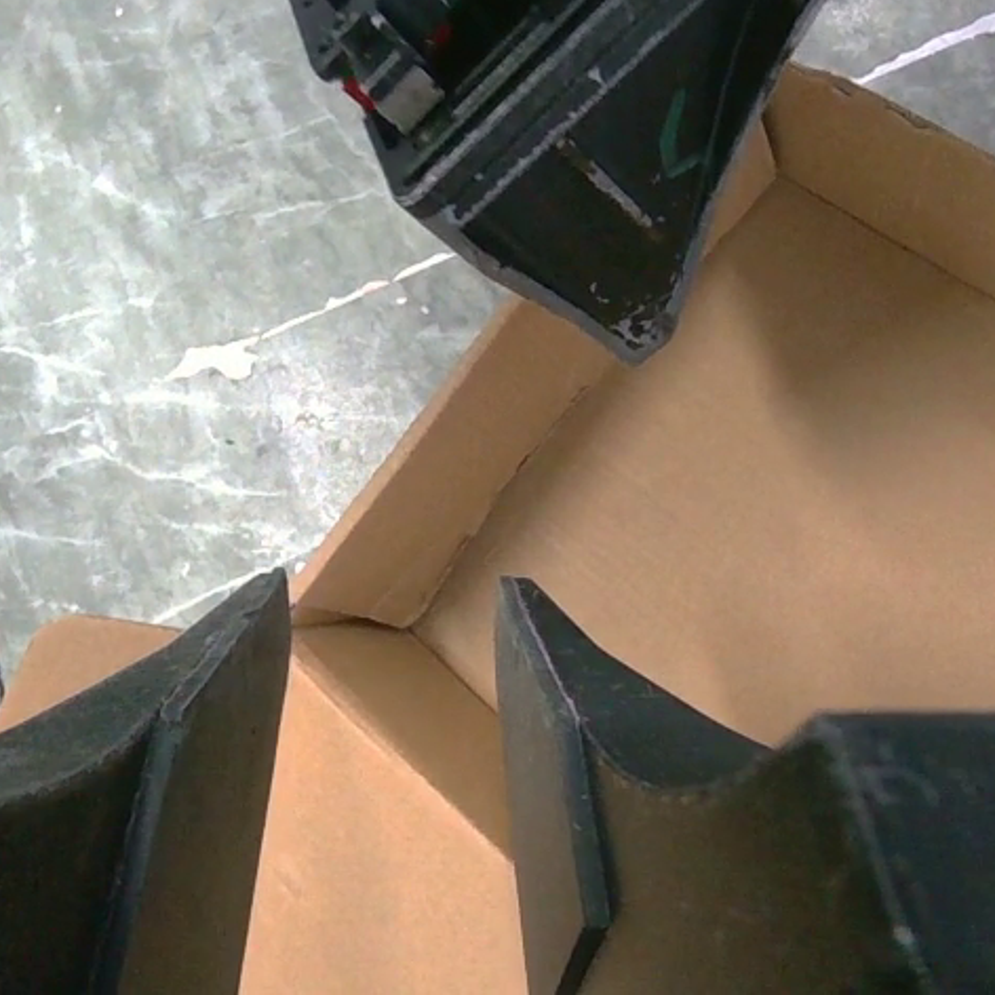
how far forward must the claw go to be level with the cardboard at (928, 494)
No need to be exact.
3 in

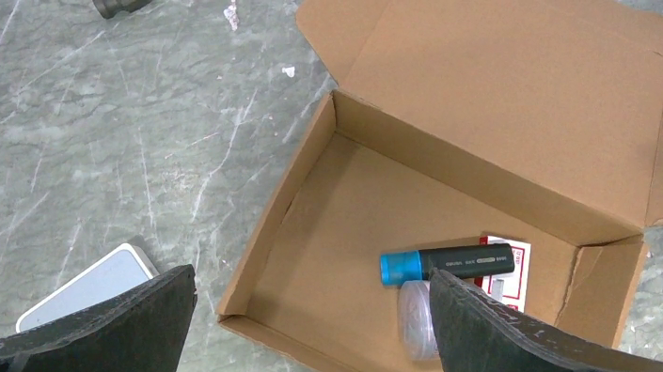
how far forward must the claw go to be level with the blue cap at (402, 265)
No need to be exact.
4 in

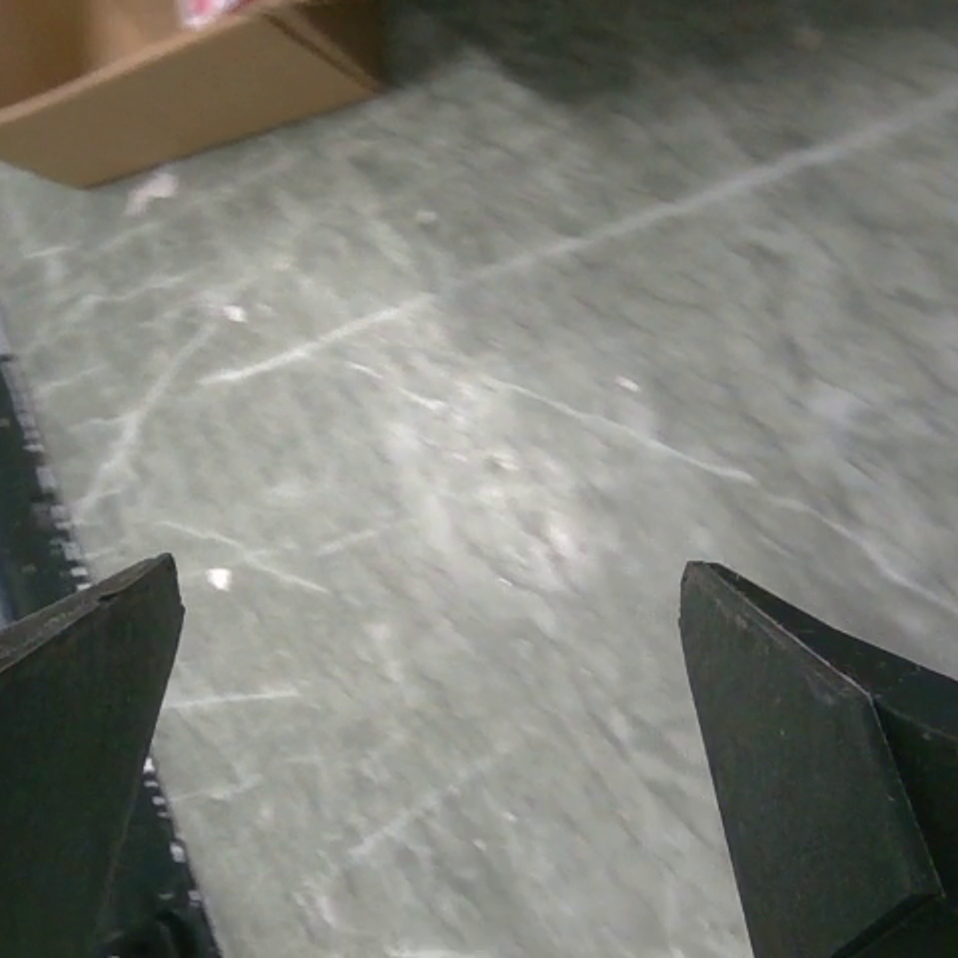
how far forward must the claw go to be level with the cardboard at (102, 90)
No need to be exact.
9 in

